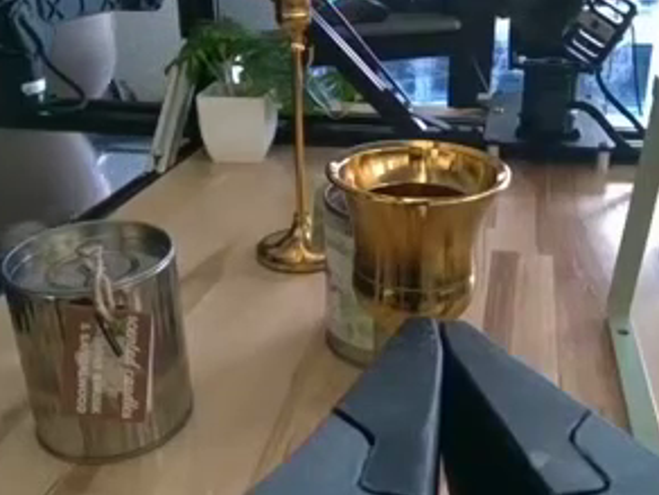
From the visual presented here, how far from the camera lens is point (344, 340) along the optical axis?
417 mm

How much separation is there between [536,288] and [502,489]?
0.433 metres

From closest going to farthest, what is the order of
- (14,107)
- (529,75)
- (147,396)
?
(147,396) < (529,75) < (14,107)

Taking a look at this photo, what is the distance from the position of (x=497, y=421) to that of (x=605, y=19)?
528 mm

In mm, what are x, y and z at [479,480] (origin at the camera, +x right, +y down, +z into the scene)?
(17, 25, 80)

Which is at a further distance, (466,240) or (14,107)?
(14,107)

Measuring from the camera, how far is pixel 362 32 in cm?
111.0

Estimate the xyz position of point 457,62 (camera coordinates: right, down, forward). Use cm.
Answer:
(21.7, -31.3, 121.2)

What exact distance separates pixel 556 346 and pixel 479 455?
1.192ft

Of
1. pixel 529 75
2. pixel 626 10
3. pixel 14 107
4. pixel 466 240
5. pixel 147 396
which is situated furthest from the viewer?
pixel 14 107

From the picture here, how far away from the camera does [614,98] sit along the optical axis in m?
0.734

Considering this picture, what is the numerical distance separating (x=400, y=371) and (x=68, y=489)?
0.970 feet

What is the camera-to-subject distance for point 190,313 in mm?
472

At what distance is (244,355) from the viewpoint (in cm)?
42.7

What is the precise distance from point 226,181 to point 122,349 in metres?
0.375

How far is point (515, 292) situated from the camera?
1.578 ft

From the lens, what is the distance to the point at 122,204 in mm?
642

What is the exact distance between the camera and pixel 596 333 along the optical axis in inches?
17.04

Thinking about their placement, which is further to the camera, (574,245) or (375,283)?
(574,245)

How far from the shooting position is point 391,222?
364 millimetres

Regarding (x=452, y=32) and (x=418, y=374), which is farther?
(x=452, y=32)

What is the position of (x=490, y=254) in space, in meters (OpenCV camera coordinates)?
(0.120, 0.005, 0.535)

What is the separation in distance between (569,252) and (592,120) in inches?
10.73
